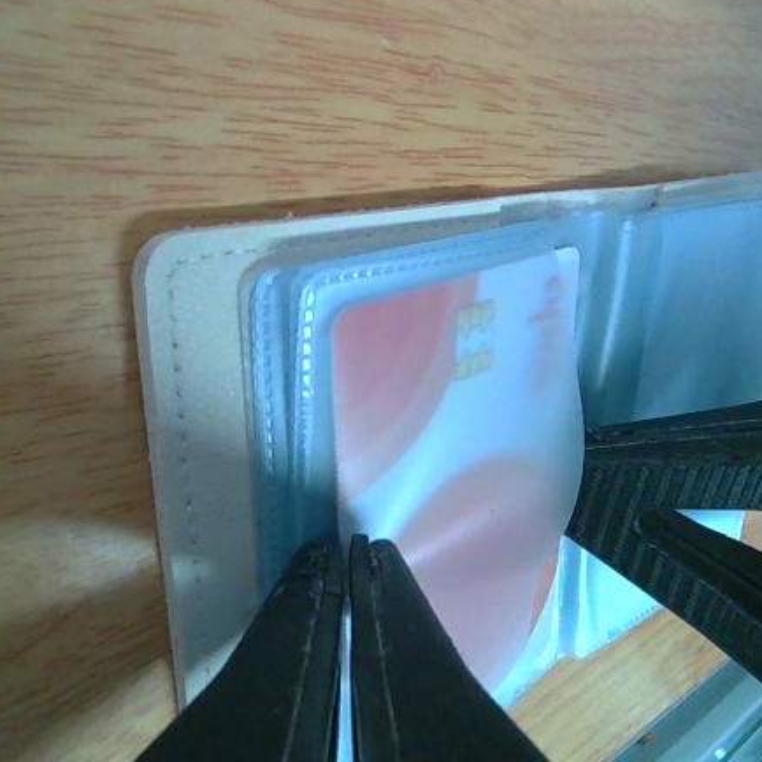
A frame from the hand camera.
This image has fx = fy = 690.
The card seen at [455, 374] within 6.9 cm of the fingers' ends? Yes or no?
yes
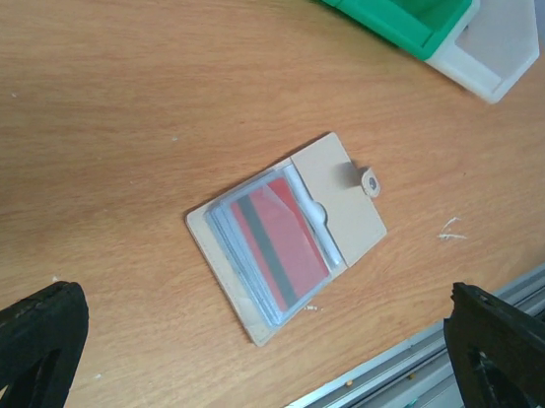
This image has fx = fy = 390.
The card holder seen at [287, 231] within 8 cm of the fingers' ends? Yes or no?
no
